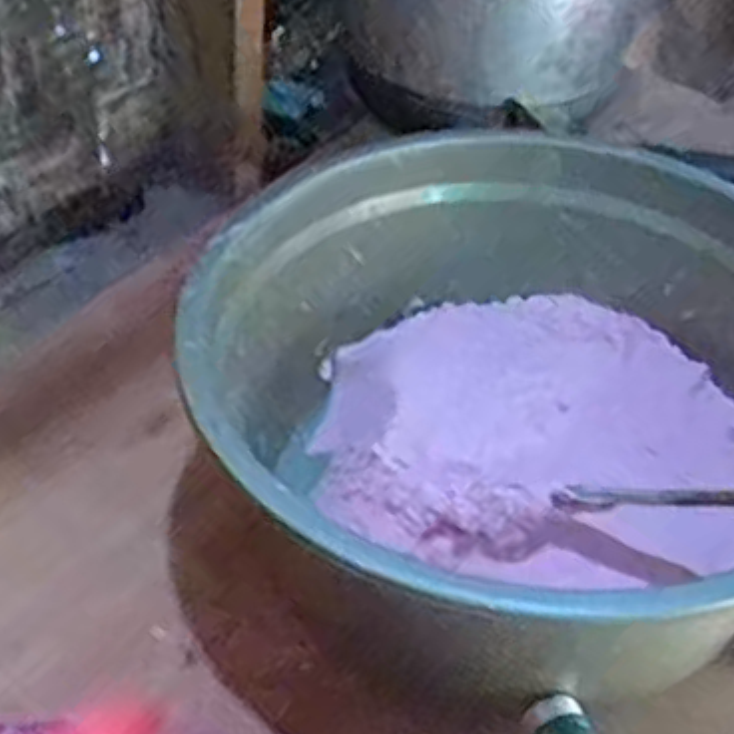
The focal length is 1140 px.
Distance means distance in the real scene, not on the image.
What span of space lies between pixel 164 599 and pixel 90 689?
0.262ft

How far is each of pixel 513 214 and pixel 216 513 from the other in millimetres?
315

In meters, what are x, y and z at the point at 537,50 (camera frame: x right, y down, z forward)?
(0.152, -0.279, 1.037)

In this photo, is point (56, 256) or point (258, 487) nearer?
point (258, 487)

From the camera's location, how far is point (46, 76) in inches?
41.80

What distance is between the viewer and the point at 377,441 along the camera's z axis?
2.493 ft

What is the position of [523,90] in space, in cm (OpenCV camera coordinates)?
(14.5, -25.3, 107.5)

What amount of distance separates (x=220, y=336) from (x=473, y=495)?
17.9 cm

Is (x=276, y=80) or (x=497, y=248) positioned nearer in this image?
(x=497, y=248)

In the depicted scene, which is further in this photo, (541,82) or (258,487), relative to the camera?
(541,82)

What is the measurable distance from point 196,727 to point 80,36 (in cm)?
67.4

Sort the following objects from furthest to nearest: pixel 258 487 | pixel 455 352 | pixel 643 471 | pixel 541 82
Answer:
1. pixel 541 82
2. pixel 455 352
3. pixel 643 471
4. pixel 258 487

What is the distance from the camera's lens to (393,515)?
2.276ft

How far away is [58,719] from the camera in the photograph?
0.644 metres

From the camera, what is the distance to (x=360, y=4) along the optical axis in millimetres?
1091

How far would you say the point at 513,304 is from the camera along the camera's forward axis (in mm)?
892

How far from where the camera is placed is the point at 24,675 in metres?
0.669

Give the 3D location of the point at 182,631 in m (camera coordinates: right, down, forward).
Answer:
(-0.115, 0.164, 0.705)

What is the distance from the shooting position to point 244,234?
2.400ft

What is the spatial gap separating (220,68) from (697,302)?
521 mm

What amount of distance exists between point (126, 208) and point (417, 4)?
0.349 meters

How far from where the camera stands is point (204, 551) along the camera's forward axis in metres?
0.733

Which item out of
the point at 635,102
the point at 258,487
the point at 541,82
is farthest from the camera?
the point at 635,102
